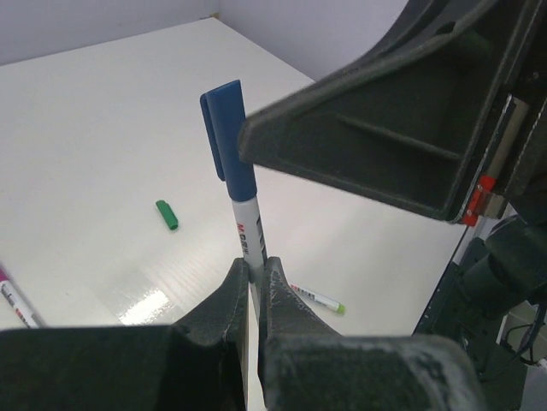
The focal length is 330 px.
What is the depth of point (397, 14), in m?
0.580
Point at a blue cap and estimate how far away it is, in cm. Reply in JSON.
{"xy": [223, 109], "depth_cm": 10.6}
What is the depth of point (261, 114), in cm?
11.0
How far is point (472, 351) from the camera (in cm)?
37.5
